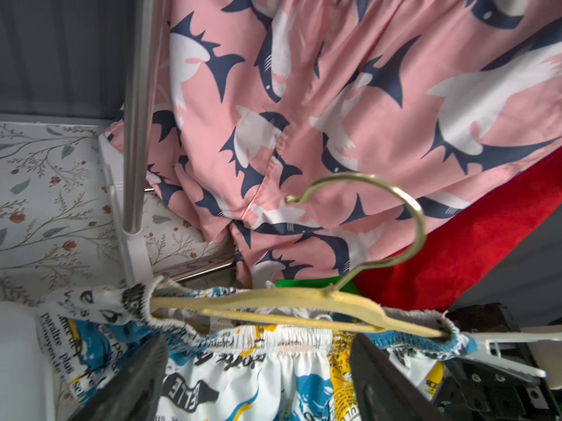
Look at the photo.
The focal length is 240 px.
Question: Measure the sideways offset of the white clothespin from the jaws. Reply in plain English.
Answer: It's 206 mm right.

Question: Along the gripper's pointing direction, how far is the fingertip plane from the white clothespin? Reply in plain English.
Answer: 80 mm in the pointing direction.

